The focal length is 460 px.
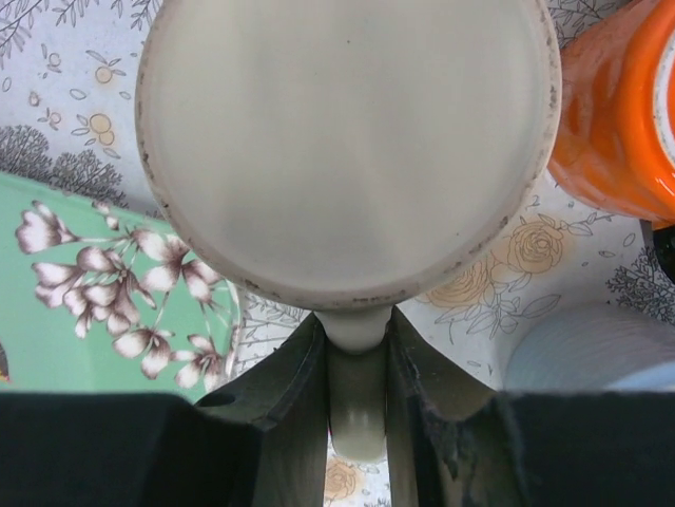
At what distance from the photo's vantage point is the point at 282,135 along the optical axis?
0.100 m

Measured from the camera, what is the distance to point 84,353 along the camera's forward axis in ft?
0.858

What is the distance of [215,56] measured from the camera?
3.99 inches

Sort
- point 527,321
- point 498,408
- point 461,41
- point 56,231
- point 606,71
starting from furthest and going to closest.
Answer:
point 56,231 → point 527,321 → point 606,71 → point 461,41 → point 498,408

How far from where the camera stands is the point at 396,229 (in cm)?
9.8

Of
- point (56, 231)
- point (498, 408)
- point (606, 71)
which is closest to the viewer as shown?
point (498, 408)

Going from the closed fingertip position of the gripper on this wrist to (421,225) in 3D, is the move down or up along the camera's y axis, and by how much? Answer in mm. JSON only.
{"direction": "up", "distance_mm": 26}

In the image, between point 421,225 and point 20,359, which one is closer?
point 421,225

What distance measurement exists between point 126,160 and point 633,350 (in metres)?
0.246

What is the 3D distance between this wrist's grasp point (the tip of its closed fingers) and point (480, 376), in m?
0.121

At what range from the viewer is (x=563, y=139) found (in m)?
0.180

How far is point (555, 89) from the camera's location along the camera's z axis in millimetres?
97

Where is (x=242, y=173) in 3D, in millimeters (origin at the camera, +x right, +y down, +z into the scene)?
(-21, -17, 101)

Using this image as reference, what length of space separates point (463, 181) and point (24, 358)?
278 mm

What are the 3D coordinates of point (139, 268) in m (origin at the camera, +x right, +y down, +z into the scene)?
(-0.105, 0.008, 0.247)

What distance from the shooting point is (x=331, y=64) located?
0.098m

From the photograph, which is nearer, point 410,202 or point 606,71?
point 410,202

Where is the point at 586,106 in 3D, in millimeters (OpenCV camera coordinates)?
(87, -51, 155)

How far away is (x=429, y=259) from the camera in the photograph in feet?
0.321

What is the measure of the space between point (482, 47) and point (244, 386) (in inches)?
3.30

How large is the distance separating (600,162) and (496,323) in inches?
4.01

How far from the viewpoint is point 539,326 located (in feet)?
0.735

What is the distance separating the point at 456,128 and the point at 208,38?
5.8 centimetres

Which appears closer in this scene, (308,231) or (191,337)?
(308,231)

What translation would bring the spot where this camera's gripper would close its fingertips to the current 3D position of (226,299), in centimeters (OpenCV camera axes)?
(-6.5, 0.4, 9.5)

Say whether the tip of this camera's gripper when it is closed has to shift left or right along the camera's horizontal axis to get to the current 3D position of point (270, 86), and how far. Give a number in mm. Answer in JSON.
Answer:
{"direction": "left", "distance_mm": 21}

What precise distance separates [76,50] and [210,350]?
16.7 cm
